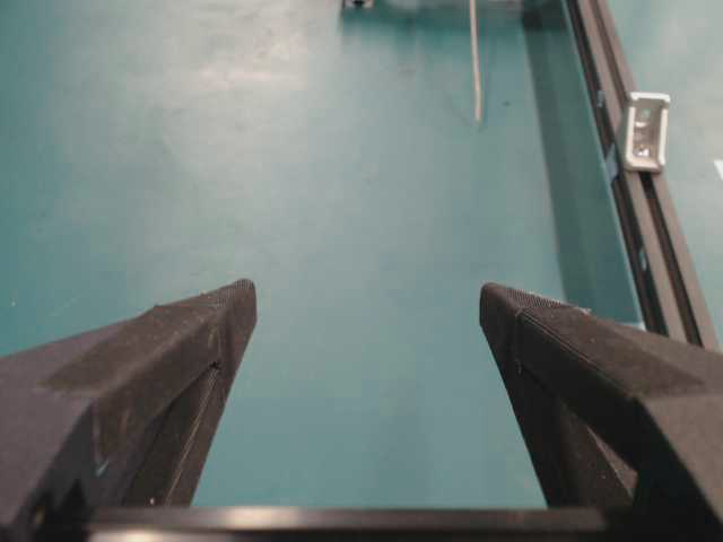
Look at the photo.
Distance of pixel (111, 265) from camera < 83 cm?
yes

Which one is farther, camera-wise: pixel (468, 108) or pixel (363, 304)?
pixel (468, 108)

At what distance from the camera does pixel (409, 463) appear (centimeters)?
29.5 cm

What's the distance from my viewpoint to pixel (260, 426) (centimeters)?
30.6 cm

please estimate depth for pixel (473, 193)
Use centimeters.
40.6 cm

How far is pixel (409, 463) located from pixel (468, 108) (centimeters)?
25.0 cm

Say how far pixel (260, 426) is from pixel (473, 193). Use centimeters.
18.3 cm

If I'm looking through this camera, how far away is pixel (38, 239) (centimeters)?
37.6 cm

